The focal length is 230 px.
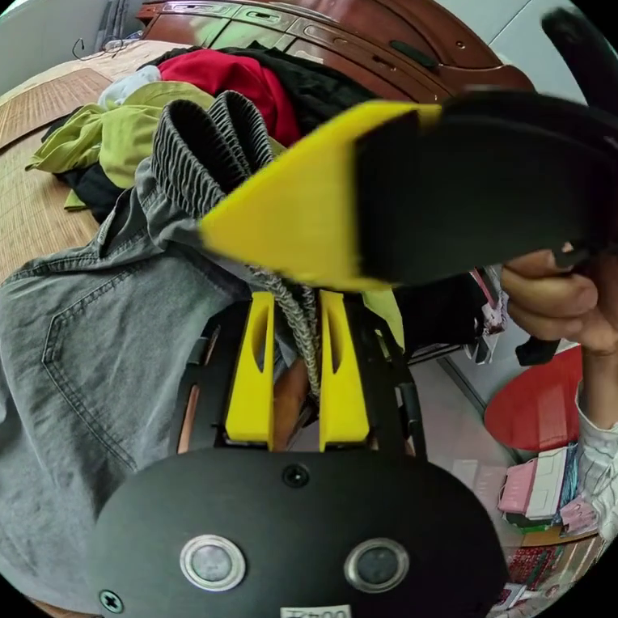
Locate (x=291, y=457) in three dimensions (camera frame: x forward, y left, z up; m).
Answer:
(0.051, 0.004, -0.038)

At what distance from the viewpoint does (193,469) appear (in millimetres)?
46

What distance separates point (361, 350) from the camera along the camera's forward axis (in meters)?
0.088

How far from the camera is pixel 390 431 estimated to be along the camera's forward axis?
0.064 m

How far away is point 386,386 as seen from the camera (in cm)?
7.7

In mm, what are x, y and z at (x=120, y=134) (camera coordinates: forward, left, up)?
(128, 174, 162)

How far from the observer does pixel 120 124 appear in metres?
0.125

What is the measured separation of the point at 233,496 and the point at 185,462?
0.051ft

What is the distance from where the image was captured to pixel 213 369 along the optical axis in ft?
0.252

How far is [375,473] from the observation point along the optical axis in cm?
4.8

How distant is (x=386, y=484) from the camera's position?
0.150 feet

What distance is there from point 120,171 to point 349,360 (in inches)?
9.41

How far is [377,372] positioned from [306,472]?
0.146ft

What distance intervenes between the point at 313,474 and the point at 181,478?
33 millimetres

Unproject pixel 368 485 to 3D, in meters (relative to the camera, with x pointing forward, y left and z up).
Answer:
(0.046, -0.015, -0.043)

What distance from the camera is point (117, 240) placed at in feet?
0.460
